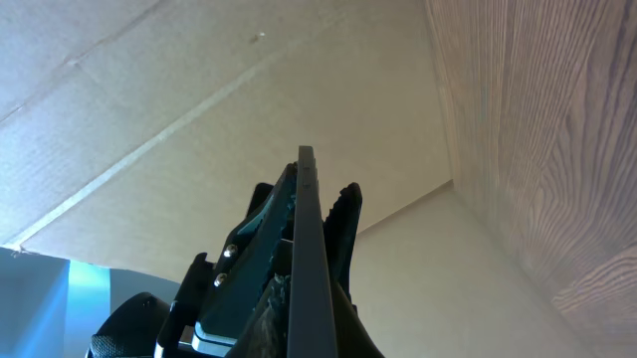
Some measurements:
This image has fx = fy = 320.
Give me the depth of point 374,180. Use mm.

792mm

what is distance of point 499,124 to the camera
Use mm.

487mm

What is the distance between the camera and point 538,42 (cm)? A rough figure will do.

31cm

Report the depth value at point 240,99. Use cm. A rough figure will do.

48cm

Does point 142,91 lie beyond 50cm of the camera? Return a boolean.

false

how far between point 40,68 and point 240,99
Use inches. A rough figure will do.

9in

